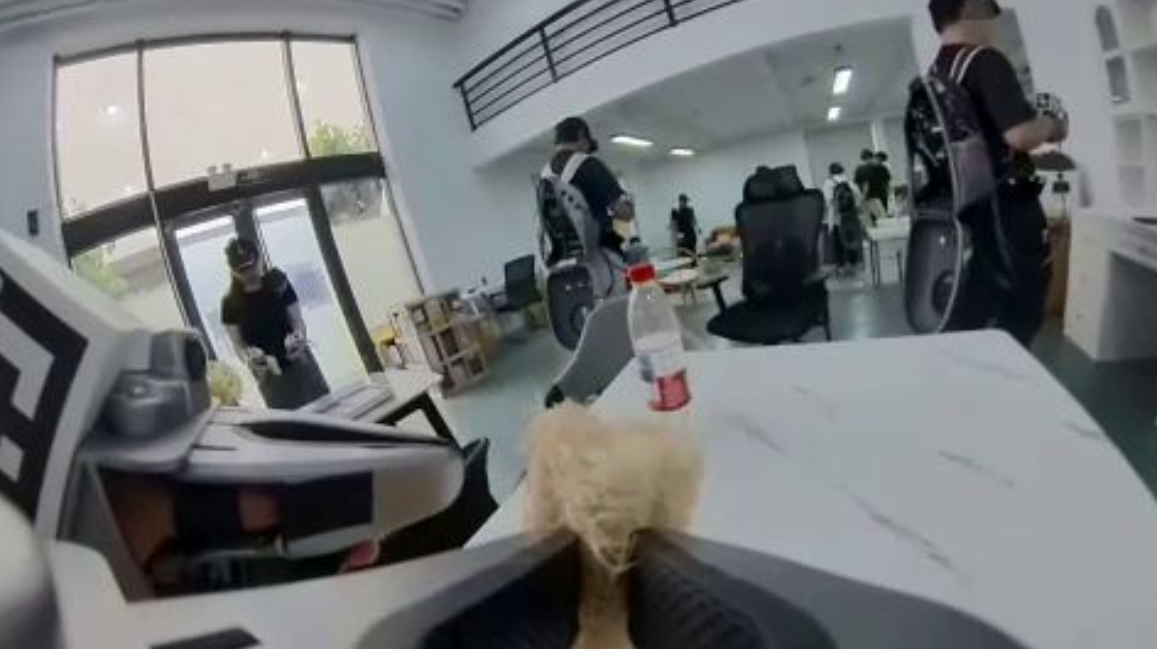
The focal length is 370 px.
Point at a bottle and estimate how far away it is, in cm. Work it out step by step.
Pixel: (660, 344)
Edges: (641, 264), (671, 413)
Span in pixels = sqrt((671 - 641)^2 + (413 - 264)^2) = 152 px
Physical span: about 19.0 cm
Depth = focal length * physical span / span in pixels = 370 * 19.0 / 152 = 46.2 cm
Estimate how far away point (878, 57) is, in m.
2.888
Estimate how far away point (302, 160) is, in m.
2.931
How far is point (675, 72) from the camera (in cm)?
301.1
